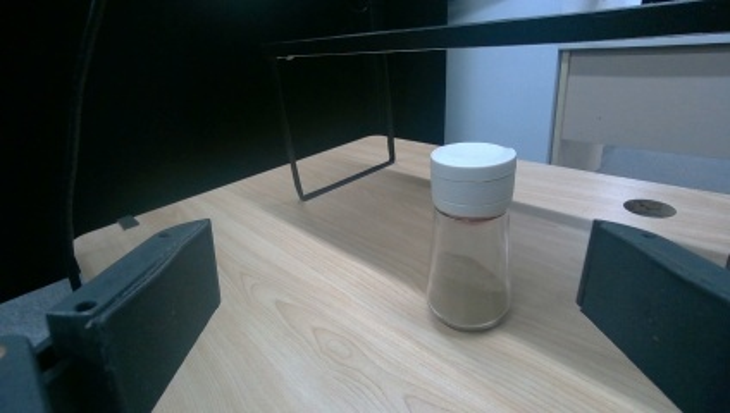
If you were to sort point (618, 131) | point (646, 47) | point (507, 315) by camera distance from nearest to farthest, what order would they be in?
1. point (507, 315)
2. point (646, 47)
3. point (618, 131)

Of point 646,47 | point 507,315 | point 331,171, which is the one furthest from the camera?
point 646,47

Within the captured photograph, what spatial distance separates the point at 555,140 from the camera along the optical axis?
162.5cm

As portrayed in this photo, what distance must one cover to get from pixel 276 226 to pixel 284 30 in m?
0.990

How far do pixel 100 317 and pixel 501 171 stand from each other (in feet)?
0.840

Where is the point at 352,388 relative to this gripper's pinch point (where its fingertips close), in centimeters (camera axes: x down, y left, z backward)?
(12.7, 1.8, -16.6)

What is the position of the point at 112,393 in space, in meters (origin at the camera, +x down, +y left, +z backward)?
(0.031, 0.042, -0.063)

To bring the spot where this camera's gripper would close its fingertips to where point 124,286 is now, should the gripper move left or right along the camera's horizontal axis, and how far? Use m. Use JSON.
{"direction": "left", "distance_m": 0.052}

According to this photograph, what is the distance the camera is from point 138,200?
108.7 cm

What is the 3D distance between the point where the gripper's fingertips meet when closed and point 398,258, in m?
0.329

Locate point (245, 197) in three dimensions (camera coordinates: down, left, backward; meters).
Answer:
(-0.019, 0.209, -0.662)

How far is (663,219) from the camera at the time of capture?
1.491 feet

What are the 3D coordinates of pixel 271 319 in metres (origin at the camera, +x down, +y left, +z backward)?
(0.107, 0.089, -0.357)

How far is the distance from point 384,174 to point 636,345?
2.071ft

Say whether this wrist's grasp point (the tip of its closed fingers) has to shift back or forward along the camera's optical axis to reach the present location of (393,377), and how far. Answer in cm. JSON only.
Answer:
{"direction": "forward", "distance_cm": 17.1}

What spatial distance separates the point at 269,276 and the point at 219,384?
0.480 ft

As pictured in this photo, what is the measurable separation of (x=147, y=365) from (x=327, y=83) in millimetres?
1362

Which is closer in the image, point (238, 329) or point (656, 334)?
point (656, 334)

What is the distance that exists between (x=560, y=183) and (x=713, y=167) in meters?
1.652

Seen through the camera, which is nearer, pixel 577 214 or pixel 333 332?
pixel 333 332

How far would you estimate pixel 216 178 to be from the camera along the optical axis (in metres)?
1.214

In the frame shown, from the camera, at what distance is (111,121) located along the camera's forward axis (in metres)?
1.009

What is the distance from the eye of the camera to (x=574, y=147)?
1731 millimetres

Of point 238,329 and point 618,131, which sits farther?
point 618,131

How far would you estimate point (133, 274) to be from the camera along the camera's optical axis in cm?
7.0

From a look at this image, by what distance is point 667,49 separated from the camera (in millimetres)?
1264

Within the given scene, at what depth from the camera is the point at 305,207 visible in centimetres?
59.6
